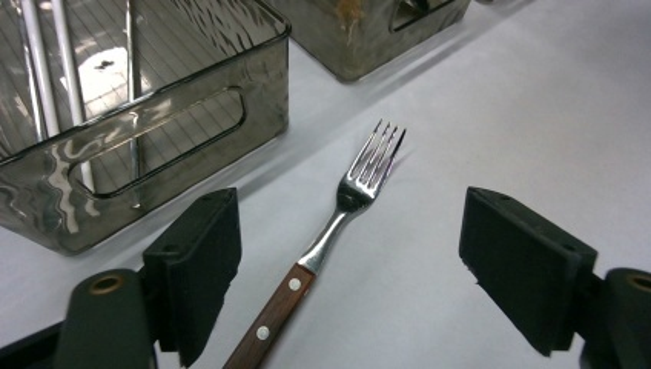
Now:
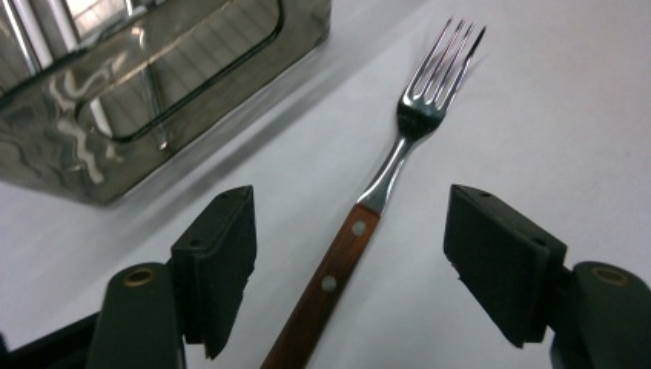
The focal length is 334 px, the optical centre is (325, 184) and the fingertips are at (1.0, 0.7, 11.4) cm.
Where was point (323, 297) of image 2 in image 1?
[257, 344]
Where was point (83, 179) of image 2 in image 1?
[60, 228]
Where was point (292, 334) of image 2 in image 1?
out of view
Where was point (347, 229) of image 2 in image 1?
[284, 286]
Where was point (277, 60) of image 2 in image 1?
[242, 144]
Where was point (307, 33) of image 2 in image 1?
[269, 125]
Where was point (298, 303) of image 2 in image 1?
[237, 348]
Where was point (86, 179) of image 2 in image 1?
[63, 228]
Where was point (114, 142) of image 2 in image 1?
[94, 197]
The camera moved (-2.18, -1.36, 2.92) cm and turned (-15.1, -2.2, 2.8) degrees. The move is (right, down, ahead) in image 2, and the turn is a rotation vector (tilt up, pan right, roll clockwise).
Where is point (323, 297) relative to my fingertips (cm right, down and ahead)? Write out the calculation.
Same point in image 1: (257, 344)
Lens distortion: small
Without the rotation = (257, 344) rotated by (15.1, 2.2, -2.8) degrees = (281, 248)
Shift in y = 248 - 297 = -49 px
Pixels from centre = 248 - 184 = 64 px
Depth = (focal length * move down - pixels from centre * move ahead) / shift = (334 * (-1.36) - 64 * 2.92) / (-49) = (-454.24 - 186.88) / (-49) = -641.12 / (-49) = 13.1 cm
Right of the camera = (x - centre x) * depth / focal length = (323 - 325) * 13.1 / 334 = -0.1 cm
Down from the camera = (y - centre y) * depth / focal length = (297 - 184) * 13.1 / 334 = 4.4 cm
From the fingertips = (right, down, depth) - fingertips = (-0.1, 4.4, 13.1) - (1.0, 0.7, 11.4) = (-1.1, 3.7, 1.7) cm
Between the fingers? no
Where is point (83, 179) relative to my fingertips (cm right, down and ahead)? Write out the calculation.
Same point in image 1: (60, 228)
Lens distortion: small
Without the rotation = (60, 228) rotated by (15.1, 2.2, -2.8) degrees = (82, 152)
Shift in y = 152 - 179 = -27 px
Pixels from centre = 152 - 184 = -32 px
Depth = (focal length * move down - pixels from centre * move ahead) / shift = (334 * (-1.36) - (-32) * 2.92) / (-27) = (-454.24 - (-93.44)) / (-27) = -360.8 / (-27) = 13.4 cm
Right of the camera = (x - centre x) * depth / focal length = (83 - 325) * 13.4 / 334 = -9.7 cm
Down from the camera = (y - centre y) * depth / focal length = (179 - 184) * 13.4 / 334 = -0.2 cm
From the fingertips = (right, down, depth) - fingertips = (-9.7, -0.2, 13.4) - (1.0, 0.7, 11.4) = (-10.7, -0.9, 2.0) cm
Between the fingers? no
